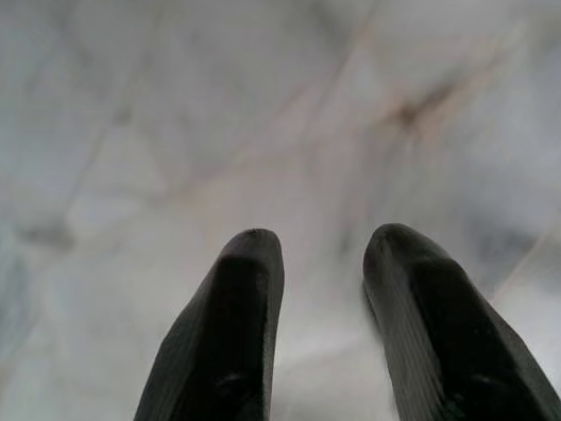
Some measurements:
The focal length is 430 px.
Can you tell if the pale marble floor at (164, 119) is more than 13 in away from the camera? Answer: yes
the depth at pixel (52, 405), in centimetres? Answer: 82.2 cm
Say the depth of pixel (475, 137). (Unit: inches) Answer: 25.2 in
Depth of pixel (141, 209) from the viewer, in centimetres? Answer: 80.1 cm
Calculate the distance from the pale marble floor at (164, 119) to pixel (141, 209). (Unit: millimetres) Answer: 172 mm
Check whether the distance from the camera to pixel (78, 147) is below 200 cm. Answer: yes
